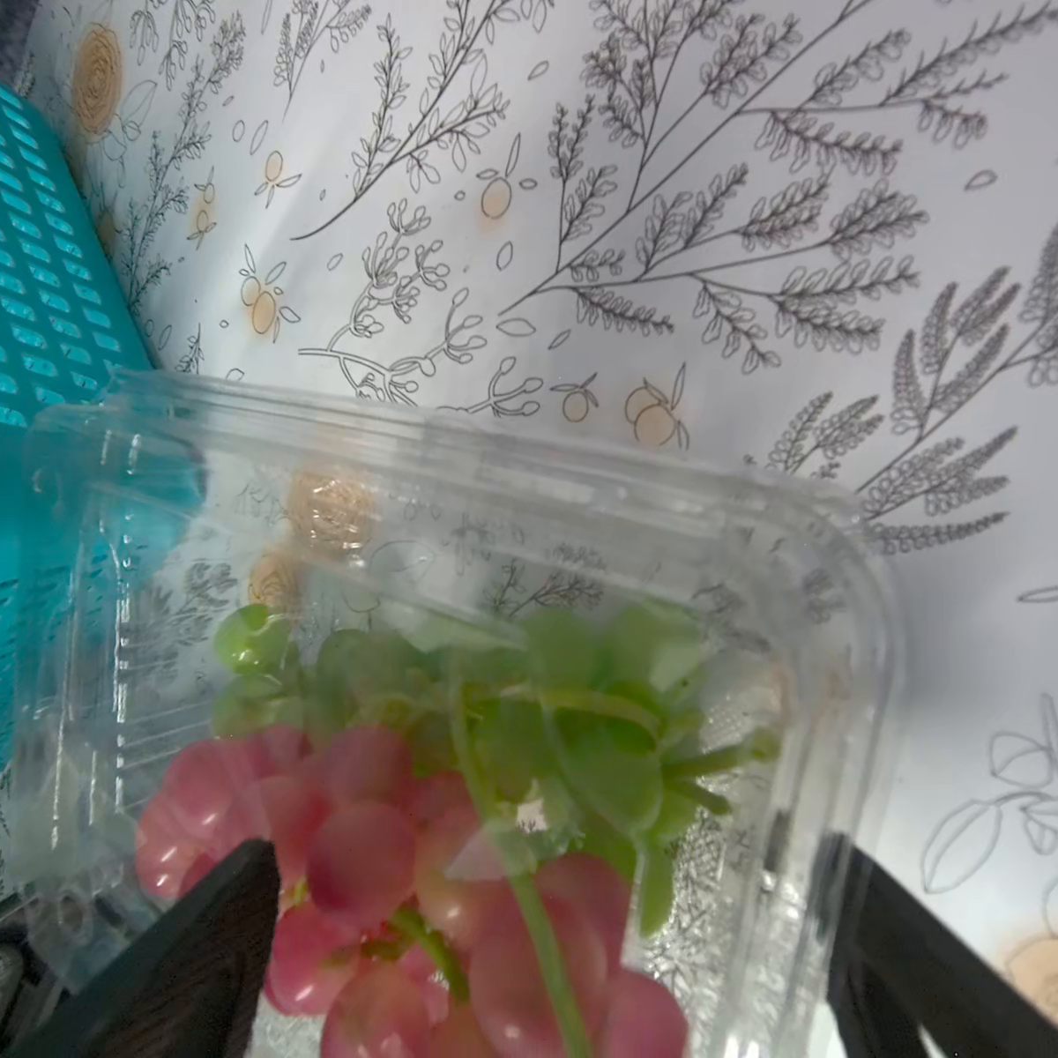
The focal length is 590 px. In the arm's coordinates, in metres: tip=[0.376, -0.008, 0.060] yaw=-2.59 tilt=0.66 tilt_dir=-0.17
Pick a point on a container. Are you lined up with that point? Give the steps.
Container: pixel (696, 762)
Spot straight below the gripper: (649, 757)
Gap right in the image ~ 0.017 m
Gap up in the image ~ 0.008 m
Image right, in the arm's axes = (cos(yaw), sin(yaw)) = (cos(-2.59), sin(-2.59)) = (-0.852, -0.524)
Image up, in the arm's axes = (-sin(yaw), cos(yaw)) = (0.524, -0.852)
Move = gap right * image right + gap up * image up = 0.017 * (-0.852, -0.524) + 0.008 * (0.524, -0.852) = (-0.010, -0.016) m
New position = tip + move = (0.376, -0.008) + (-0.010, -0.016) = (0.366, -0.024) m
Length of the move = sqrt((-0.010)**2 + (-0.016)**2) = 0.019 m
Lined up (within 0.02 m)? 0.019 < 0.02, so yes
